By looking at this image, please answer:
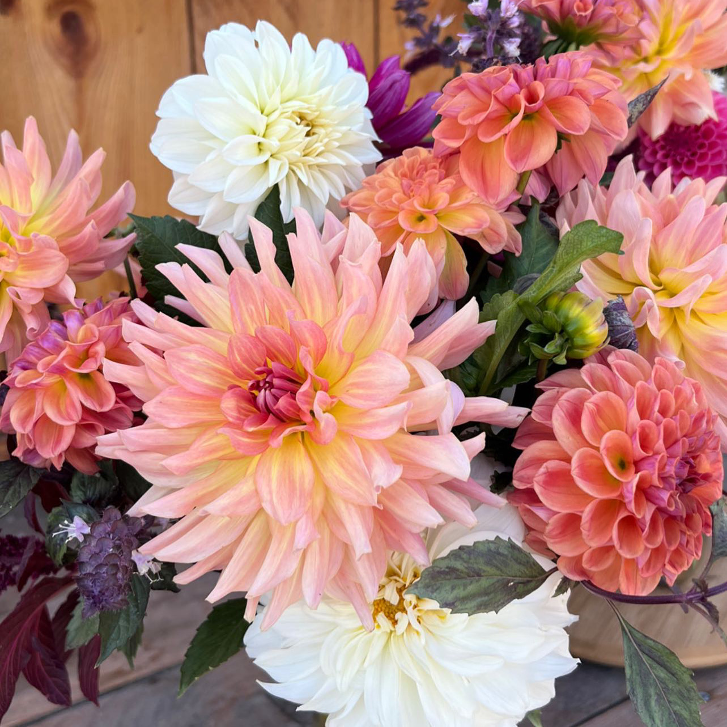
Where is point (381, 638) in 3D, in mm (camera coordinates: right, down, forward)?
(9, 135, 362)

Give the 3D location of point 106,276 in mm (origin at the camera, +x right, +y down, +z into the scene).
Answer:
(-276, -93, 796)

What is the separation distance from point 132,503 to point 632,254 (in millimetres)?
295

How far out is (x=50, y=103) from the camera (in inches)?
27.4

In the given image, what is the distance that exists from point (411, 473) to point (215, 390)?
8 cm

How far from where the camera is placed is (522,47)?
0.45m

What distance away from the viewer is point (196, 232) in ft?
1.38

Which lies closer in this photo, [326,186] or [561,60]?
[561,60]

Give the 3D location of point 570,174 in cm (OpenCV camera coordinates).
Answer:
(10, -9, 37)

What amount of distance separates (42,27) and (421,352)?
1.86 feet

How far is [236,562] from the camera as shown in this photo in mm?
294

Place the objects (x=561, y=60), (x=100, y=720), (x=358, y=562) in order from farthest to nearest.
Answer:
(x=100, y=720) → (x=561, y=60) → (x=358, y=562)

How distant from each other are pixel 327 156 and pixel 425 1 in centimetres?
24

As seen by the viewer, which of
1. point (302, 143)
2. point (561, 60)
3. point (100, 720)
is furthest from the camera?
point (100, 720)

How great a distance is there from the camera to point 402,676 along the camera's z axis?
360 millimetres

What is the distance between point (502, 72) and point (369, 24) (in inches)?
22.8

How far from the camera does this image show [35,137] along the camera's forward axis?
402 millimetres

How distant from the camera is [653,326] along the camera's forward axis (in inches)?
13.6

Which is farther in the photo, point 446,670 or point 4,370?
point 4,370

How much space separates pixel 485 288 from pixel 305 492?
17 cm

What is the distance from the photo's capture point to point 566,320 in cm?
31

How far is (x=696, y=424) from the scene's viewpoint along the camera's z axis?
0.31m

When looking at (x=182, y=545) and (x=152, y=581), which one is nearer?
(x=182, y=545)
